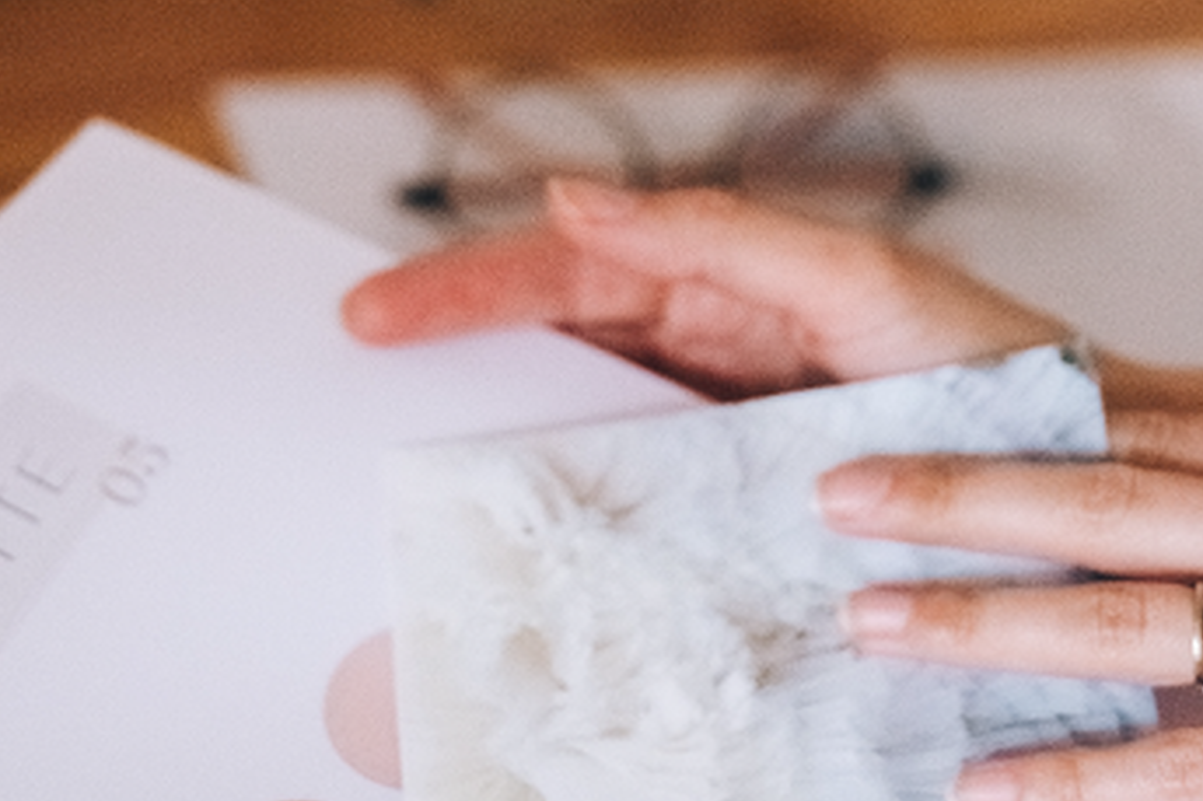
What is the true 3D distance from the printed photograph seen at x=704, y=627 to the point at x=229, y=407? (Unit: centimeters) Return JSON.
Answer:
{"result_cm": 9.9}
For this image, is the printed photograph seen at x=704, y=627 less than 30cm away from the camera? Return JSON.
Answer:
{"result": false}
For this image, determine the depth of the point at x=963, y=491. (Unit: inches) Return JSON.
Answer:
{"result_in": 19.6}
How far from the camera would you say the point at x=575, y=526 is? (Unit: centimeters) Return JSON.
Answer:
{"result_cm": 50.8}
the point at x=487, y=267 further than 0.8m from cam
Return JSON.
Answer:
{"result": false}
